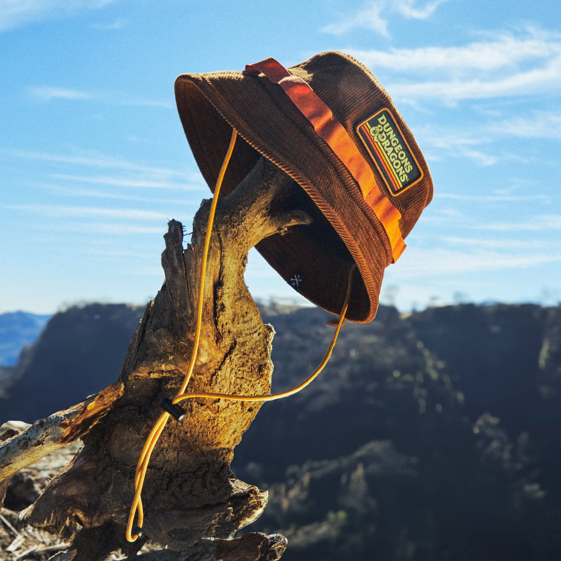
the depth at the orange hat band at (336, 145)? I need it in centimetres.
Around 70.7 centimetres.
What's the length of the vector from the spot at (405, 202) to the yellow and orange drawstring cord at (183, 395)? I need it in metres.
I get 0.286 metres.
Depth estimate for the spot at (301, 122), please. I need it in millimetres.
About 702 millimetres from the camera.
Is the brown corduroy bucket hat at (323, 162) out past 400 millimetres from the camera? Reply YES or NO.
YES.
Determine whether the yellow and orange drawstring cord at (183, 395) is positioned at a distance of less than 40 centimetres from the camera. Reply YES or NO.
NO.
